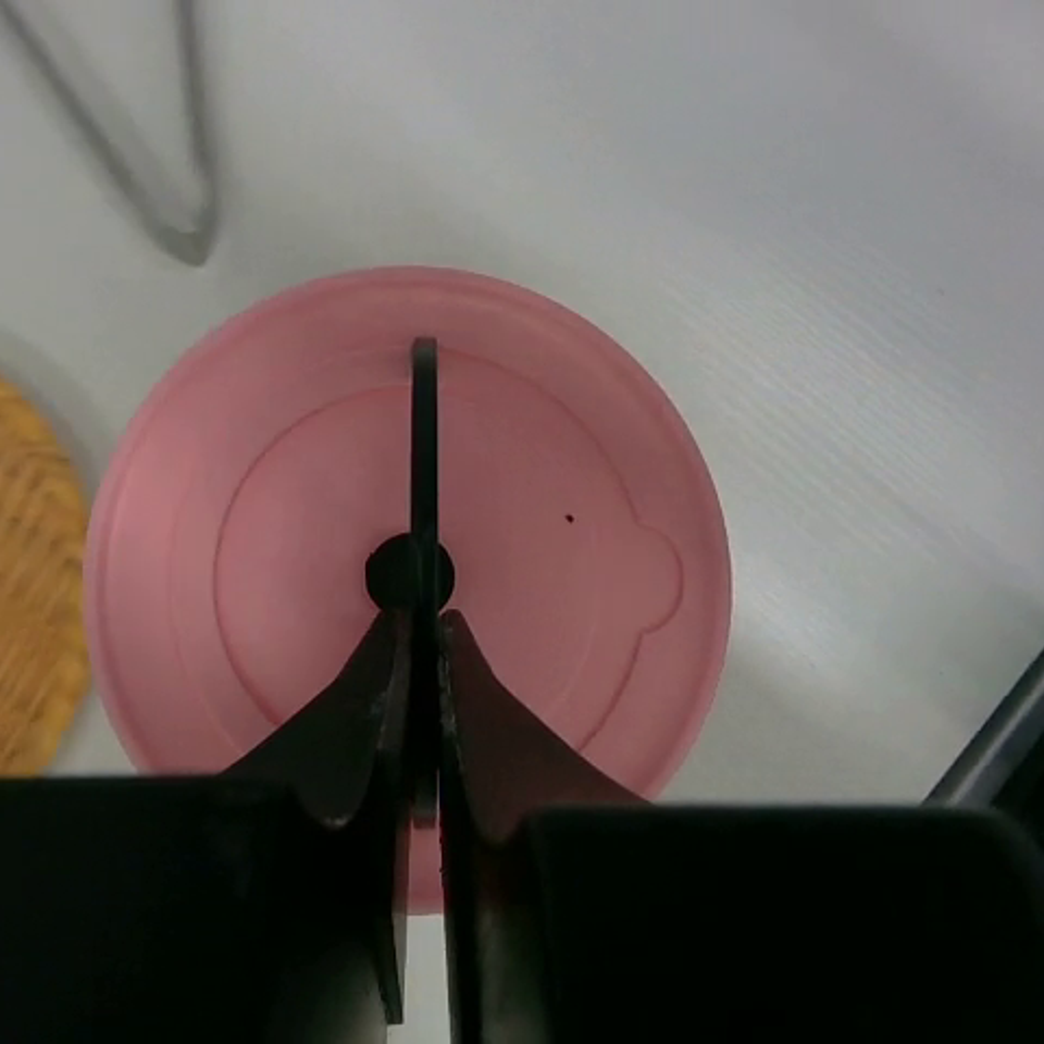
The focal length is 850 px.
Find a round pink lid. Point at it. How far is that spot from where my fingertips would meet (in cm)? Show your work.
Where the fingertips would meet: at (421, 633), depth ≈ 14.9 cm
Round pink lid: at (257, 479), depth ≈ 17.2 cm
Forward = object depth − fingertip depth = 17.2 − 14.9 = 2.3 cm
Right of the fingertips ≈ -3.3 cm
Down from the fingertips ≈ -2.8 cm
Distance = √(forward² + right² + down²) = √(2.3² + (-3.3)² + (-2.8)²) = 4.9 cm
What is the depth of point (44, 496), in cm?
25.0
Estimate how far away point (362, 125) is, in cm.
29.5
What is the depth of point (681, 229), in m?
0.291
